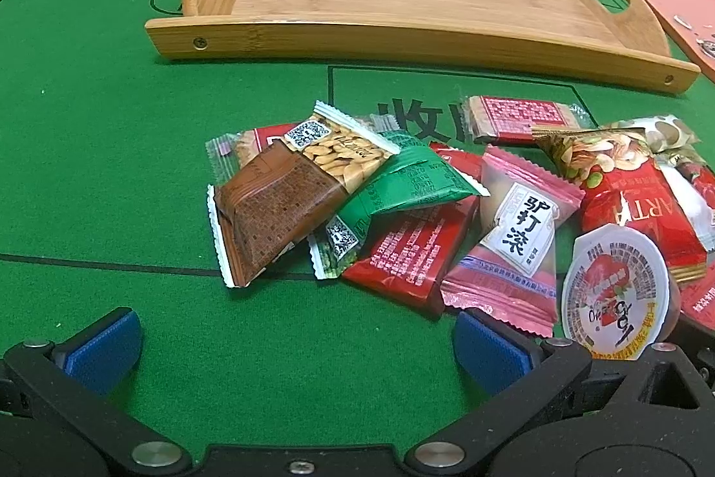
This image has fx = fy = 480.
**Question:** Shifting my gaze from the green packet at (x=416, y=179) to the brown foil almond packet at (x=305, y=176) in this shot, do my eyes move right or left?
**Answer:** left

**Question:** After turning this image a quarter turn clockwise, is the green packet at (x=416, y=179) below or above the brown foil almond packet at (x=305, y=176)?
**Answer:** below

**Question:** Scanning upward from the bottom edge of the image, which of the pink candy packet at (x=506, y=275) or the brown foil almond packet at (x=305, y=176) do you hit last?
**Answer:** the brown foil almond packet

